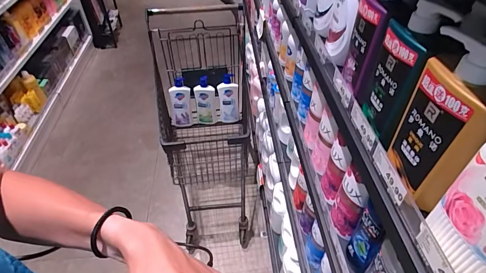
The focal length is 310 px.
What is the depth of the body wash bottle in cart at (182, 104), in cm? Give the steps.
Endpoints: (178, 76), (182, 127)
Real span ≈ 25.3 cm
Span in the image = sqrt((182 - 178)^2 + (127 - 76)^2) = 51 px
Depth = focal length * real span / span in the image = 310 * 25.3 / 51 = 153.8 cm
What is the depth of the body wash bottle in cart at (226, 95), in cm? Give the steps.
Endpoints: (226, 73), (228, 123)
Real span ≈ 24.7 cm
Span in the image = sqrt((228 - 226)^2 + (123 - 73)^2) = 50 px
Depth = focal length * real span / span in the image = 310 * 24.7 / 50 = 153.1 cm
